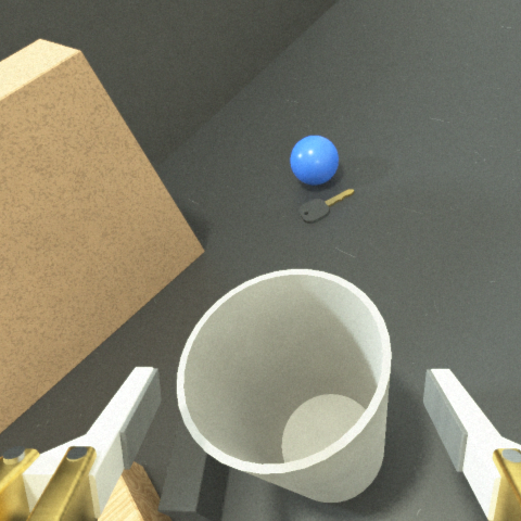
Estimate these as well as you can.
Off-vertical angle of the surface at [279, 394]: 7 deg
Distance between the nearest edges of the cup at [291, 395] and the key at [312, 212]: 149 millimetres
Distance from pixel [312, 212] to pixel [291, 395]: 170 millimetres
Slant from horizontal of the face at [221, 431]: 83 deg
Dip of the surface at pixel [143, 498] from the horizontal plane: 90 deg
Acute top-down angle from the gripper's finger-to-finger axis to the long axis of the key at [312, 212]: 23 deg
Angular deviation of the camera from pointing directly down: 45 deg
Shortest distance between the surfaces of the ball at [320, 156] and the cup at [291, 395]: 181 millimetres
